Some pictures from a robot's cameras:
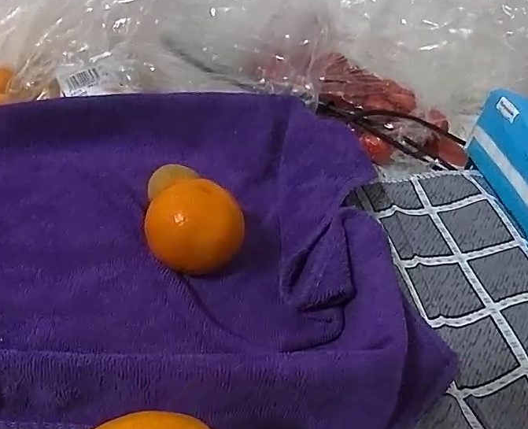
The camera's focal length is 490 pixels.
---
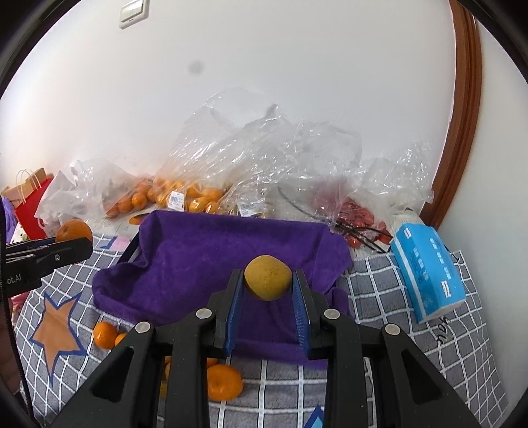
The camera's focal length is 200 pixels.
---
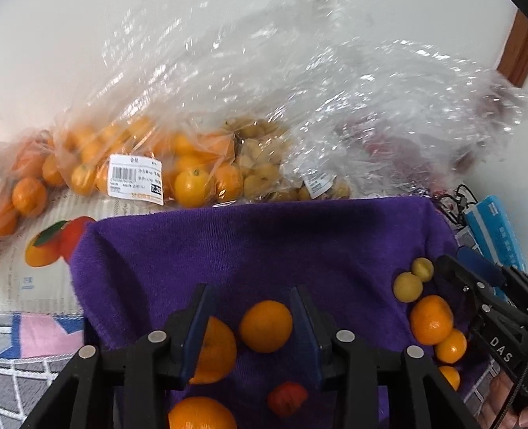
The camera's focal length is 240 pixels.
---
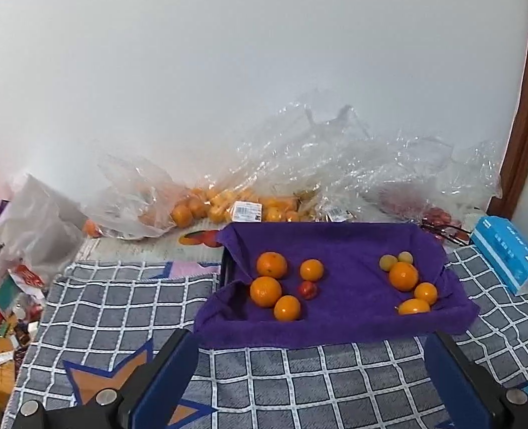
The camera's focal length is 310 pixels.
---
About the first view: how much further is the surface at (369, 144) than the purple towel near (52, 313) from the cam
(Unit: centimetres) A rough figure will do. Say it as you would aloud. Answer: fourteen centimetres
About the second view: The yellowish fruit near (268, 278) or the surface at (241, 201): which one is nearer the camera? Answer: the yellowish fruit near (268, 278)
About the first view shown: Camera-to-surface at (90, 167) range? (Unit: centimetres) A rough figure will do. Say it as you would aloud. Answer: twenty-eight centimetres
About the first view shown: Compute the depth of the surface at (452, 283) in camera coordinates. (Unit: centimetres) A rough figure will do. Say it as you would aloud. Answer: twenty-four centimetres
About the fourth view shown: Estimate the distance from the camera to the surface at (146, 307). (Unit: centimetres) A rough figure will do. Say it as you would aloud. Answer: thirty-eight centimetres
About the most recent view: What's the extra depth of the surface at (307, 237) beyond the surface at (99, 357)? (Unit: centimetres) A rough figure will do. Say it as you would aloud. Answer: nineteen centimetres
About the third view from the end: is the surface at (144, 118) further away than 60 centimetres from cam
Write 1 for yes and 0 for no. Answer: 0
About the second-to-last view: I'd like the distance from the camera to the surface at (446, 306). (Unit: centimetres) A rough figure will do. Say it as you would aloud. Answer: fifteen centimetres
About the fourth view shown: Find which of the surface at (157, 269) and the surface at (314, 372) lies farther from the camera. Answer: the surface at (157, 269)
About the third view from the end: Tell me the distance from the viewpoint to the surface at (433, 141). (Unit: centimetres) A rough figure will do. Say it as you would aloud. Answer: thirty-five centimetres
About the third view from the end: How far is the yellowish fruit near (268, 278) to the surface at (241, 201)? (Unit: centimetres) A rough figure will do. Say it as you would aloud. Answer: twenty-seven centimetres
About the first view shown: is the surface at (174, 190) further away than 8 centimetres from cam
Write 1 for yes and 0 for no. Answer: 1
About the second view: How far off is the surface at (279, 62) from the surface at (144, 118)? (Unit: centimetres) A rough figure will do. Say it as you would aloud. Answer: thirty-four centimetres
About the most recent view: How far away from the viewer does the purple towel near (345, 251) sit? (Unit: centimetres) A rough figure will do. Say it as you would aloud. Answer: forty-eight centimetres
